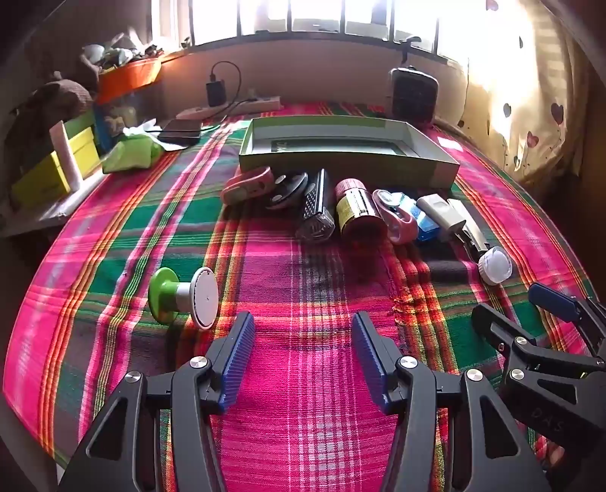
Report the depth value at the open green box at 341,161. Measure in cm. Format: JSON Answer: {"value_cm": 20.3}
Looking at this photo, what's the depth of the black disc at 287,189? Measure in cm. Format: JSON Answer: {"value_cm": 18.3}
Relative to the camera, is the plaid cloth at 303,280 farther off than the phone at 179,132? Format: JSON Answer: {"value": false}
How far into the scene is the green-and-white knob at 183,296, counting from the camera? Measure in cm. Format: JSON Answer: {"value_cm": 10.4}
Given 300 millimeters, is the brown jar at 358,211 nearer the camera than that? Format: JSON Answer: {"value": true}
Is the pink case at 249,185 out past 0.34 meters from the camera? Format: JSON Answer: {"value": false}
